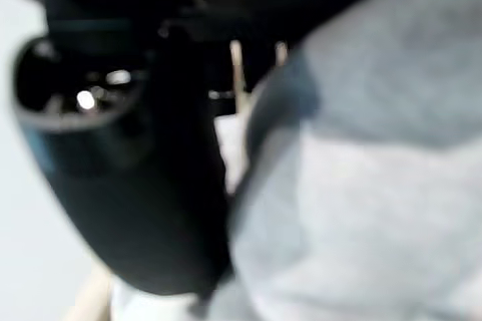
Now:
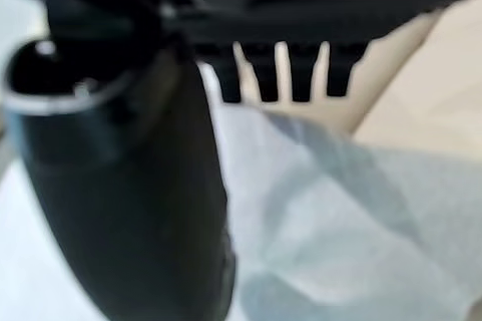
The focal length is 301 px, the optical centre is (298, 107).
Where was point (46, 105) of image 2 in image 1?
on the gripper
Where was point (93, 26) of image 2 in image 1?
on the gripper
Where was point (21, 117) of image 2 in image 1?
on the gripper
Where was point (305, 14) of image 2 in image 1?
on the gripper
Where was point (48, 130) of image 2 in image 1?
on the gripper
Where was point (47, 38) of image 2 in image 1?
on the gripper
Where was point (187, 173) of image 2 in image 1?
on the gripper
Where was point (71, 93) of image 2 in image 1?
on the gripper
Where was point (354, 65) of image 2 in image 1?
moved
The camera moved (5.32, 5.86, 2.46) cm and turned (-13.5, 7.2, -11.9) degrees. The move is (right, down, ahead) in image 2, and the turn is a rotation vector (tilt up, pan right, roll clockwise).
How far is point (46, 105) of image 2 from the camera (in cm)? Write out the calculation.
Match in image 1: it moves with the camera, so can't triangulate
Depth by eye ≈ 4.5 cm
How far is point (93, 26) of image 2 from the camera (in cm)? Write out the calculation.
Match in image 1: it moves with the camera, so can't triangulate
Depth by eye ≈ 5.2 cm
